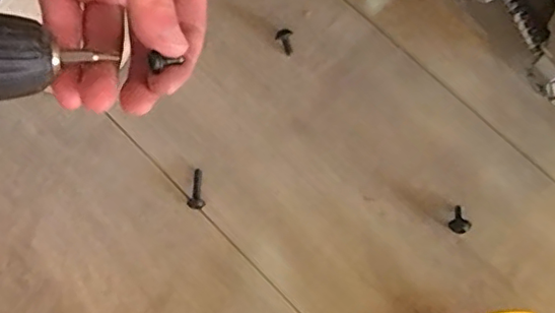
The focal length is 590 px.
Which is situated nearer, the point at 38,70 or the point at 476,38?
the point at 38,70

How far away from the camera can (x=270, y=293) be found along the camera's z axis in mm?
401

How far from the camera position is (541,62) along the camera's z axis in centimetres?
33.7

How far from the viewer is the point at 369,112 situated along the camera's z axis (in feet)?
1.46

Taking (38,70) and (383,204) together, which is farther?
(383,204)

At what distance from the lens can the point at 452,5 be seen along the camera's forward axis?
46.9 cm

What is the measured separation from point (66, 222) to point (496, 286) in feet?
0.99

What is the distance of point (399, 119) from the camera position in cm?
44.4

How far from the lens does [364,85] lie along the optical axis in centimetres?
45.0

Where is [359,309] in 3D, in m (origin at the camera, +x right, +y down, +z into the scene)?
(0.055, 0.103, 0.401)

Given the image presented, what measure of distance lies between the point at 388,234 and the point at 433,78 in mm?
128

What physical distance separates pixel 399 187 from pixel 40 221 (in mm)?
256

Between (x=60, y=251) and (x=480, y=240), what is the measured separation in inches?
11.52

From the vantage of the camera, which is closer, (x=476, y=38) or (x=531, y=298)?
(x=531, y=298)

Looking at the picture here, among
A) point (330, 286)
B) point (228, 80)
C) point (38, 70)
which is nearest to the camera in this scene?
point (38, 70)

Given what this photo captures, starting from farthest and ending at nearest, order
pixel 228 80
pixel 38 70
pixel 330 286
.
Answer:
pixel 228 80 > pixel 330 286 > pixel 38 70

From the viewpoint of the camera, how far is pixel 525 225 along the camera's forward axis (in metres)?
0.42

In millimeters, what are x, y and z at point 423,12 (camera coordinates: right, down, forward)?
(117, -115, 470)

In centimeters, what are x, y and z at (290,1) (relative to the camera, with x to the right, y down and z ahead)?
(1.1, -12.4, 47.0)

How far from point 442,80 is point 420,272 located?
148 millimetres

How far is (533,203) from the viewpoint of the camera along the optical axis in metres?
0.43

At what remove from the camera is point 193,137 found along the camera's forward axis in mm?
432

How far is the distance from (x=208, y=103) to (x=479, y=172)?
0.21 meters
